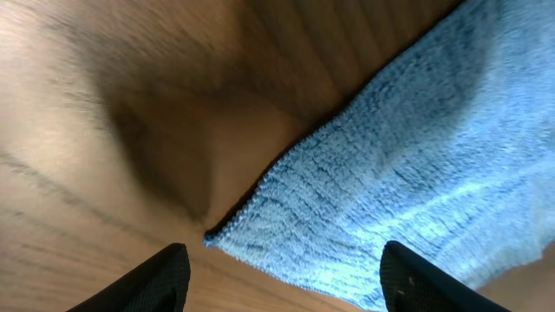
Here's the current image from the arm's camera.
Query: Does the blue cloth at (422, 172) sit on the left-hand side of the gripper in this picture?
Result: No.
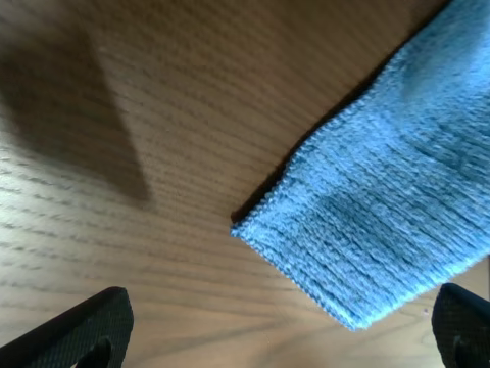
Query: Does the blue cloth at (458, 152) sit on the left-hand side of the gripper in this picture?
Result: No.
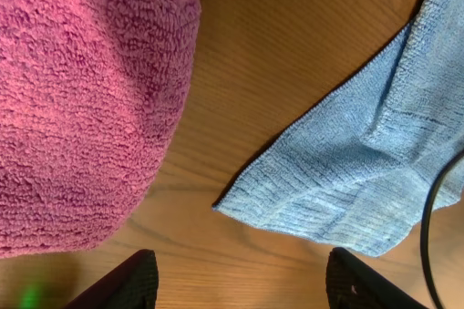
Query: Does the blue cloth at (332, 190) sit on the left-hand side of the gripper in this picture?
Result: No.
